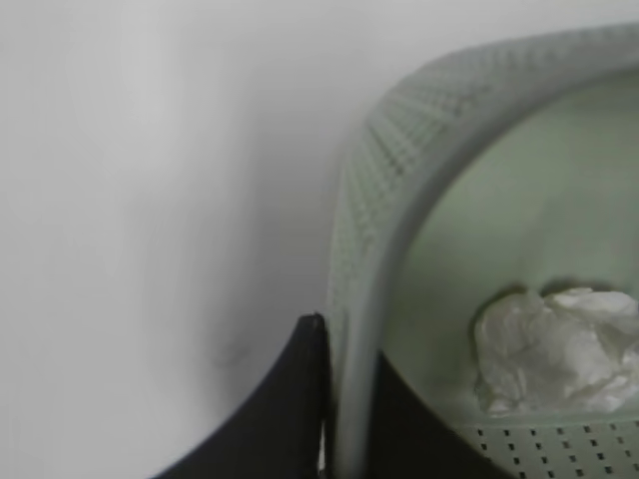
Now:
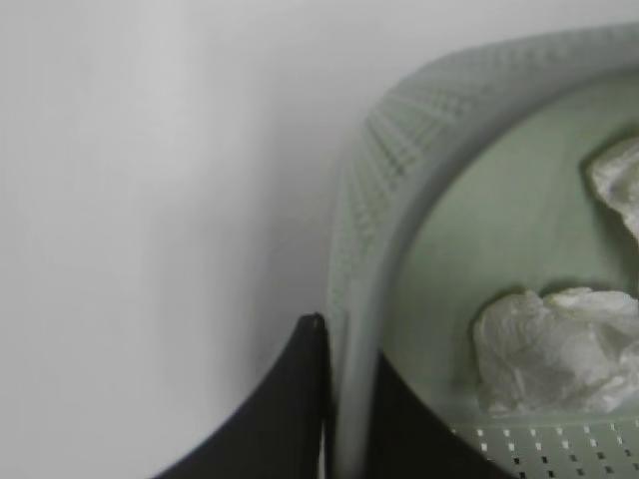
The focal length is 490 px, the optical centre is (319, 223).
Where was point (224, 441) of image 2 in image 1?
on the gripper
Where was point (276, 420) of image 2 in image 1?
on the gripper
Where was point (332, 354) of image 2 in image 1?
on the gripper
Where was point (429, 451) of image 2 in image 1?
on the gripper
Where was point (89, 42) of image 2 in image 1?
out of view
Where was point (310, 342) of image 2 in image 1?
on the gripper
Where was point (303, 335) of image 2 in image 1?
on the gripper
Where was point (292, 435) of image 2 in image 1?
on the gripper
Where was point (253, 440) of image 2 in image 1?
on the gripper
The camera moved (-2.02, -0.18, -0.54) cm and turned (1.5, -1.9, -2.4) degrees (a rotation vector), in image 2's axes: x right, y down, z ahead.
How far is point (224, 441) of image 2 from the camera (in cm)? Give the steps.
Match in image 1: it moves with the camera, so can't triangulate
Estimated depth ≈ 6.9 cm
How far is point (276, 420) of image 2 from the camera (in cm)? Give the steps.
Match in image 1: it moves with the camera, so can't triangulate
Estimated depth ≈ 7.5 cm
